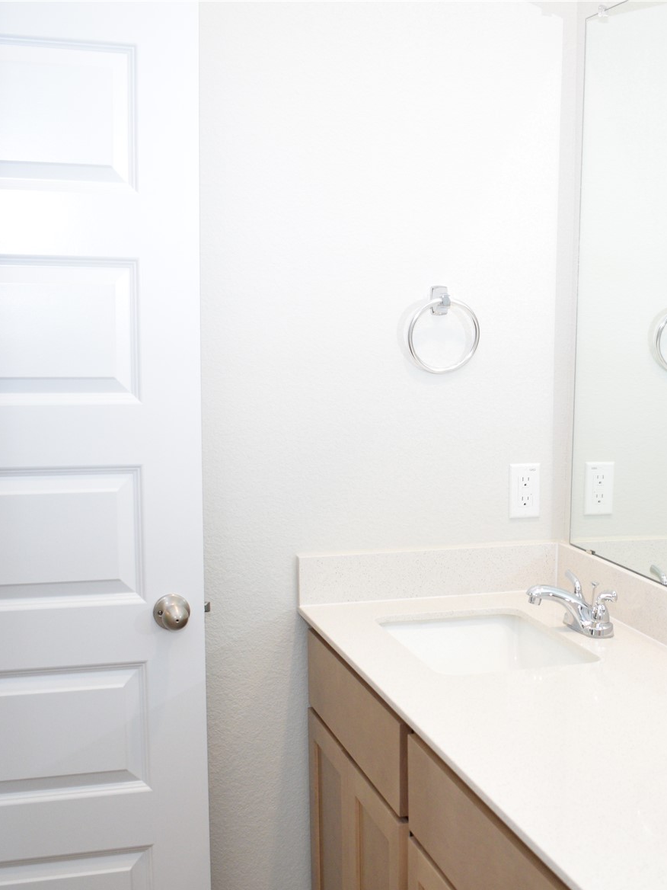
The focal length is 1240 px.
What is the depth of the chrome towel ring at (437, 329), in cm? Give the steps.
Edge pixels: (466, 304), (415, 364)
Physical size ~ 15.7 cm
Apparent size = sqrt((466 - 415)**2 + (364 - 304)**2) = 79 px
Depth = focal length * physical size / apparent size = 1240 * 15.7 / 79 = 246.4 cm
